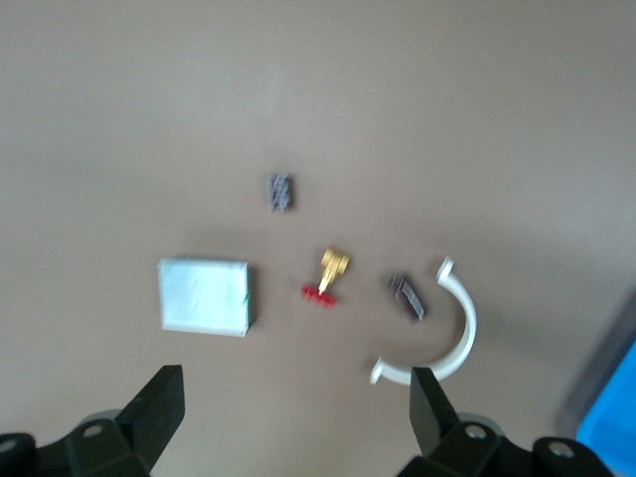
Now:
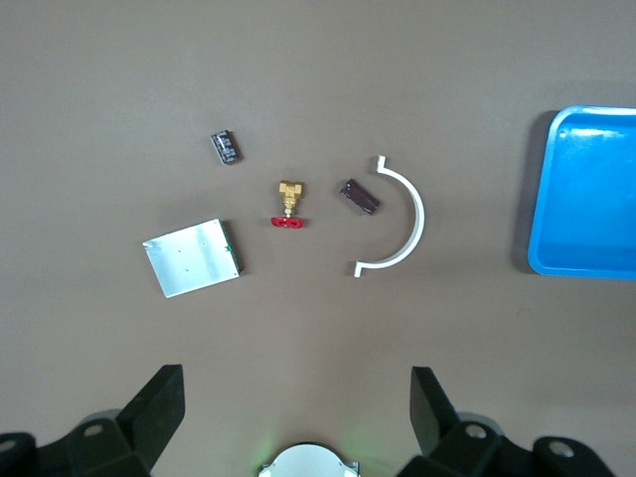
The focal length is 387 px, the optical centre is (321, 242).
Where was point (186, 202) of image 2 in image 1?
[219, 232]
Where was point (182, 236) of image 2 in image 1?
[202, 268]
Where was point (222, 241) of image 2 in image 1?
[241, 291]
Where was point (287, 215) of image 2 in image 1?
[322, 285]
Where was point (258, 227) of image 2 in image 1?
[286, 285]
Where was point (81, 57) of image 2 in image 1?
[164, 45]
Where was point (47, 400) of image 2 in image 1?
[13, 374]
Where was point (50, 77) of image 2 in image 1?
[125, 55]
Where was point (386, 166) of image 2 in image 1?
[450, 275]
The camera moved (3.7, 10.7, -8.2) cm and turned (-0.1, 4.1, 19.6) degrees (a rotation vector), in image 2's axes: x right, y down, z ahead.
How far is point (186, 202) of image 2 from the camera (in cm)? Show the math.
In image 1: (219, 232)
Lens distortion: small
With the camera's turn undone = (219, 232) rotated by (0.1, -4.1, -19.6) degrees = (192, 271)
Parallax in y = 271 - 202 = 69 px
Pixels from centre = 271 - 242 = 29 px
Depth = (focal length * move down - pixels from centre * move ahead) / parallax = (387 * 10.7 - 29 * (-8.2)) / 69 = (4140.9 - (-237.8)) / 69 = 4378.7 / 69 = 63.5 cm
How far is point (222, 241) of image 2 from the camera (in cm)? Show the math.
In image 1: (241, 291)
Lens distortion: small
With the camera's turn undone = (241, 291) rotated by (0.1, -4.1, -19.6) degrees = (234, 320)
Parallax in y = 320 - 241 = 79 px
Pixels from centre = 320 - 242 = 78 px
Depth = (focal length * move down - pixels from centre * move ahead) / parallax = (387 * 10.7 - 78 * (-8.2)) / 79 = (4140.9 - (-639.6)) / 79 = 4780.5 / 79 = 60.5 cm
